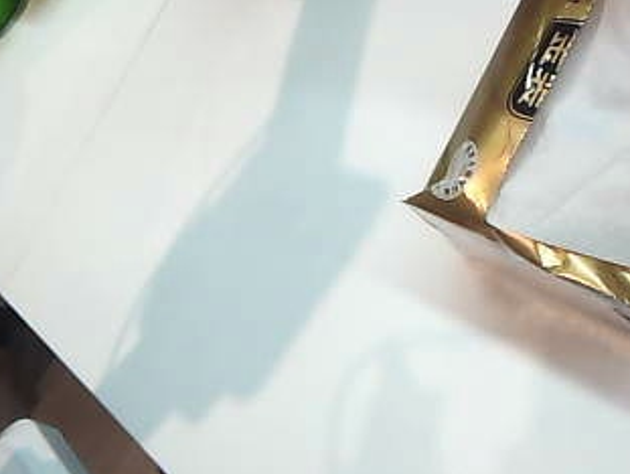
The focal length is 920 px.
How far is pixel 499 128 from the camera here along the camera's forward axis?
0.343m

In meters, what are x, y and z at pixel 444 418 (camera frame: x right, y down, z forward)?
(0.052, 0.073, 0.388)

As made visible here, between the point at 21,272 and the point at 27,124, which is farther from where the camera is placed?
the point at 27,124

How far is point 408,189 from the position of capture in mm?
444

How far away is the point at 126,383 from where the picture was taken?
20.74 inches

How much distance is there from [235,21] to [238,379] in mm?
246

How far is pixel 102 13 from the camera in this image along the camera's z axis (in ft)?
2.377

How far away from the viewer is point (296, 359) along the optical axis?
0.451 m

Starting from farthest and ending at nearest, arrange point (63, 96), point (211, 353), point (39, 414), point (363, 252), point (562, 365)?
point (39, 414)
point (63, 96)
point (211, 353)
point (363, 252)
point (562, 365)

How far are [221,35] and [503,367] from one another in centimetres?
31.6

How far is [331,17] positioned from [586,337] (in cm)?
25.2

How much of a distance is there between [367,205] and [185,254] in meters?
0.130

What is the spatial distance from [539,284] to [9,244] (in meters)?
0.446

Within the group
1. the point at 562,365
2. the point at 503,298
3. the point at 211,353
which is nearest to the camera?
the point at 562,365

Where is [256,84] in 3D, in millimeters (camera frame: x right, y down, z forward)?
(-35, -93, 553)

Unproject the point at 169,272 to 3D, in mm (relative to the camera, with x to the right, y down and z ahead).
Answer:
(-86, 21, 539)

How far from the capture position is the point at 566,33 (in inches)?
13.25

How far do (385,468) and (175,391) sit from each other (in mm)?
146

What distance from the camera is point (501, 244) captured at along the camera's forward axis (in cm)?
33.2

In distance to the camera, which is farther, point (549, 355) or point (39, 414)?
point (39, 414)

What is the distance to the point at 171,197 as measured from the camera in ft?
1.861

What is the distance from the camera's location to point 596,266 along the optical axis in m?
0.311

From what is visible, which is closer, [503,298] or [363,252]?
[503,298]
